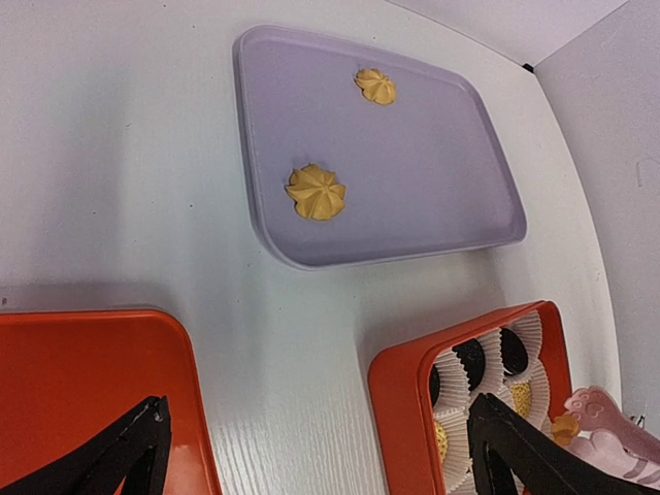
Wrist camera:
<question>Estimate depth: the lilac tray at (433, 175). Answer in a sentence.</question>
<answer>Along the camera's viewing axis, the lilac tray at (433, 175) is 12 inches out.</answer>
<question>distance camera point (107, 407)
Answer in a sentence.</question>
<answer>In camera coordinates, point (107, 407) has a depth of 6 inches.</answer>
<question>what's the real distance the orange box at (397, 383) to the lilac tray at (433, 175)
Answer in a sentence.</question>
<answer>As the crow flies, the orange box at (397, 383) to the lilac tray at (433, 175) is 8 inches.</answer>
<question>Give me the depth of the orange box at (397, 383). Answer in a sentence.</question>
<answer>The depth of the orange box at (397, 383) is 8 inches.</answer>
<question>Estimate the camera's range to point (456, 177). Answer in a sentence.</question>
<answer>The depth of point (456, 177) is 13 inches.</answer>
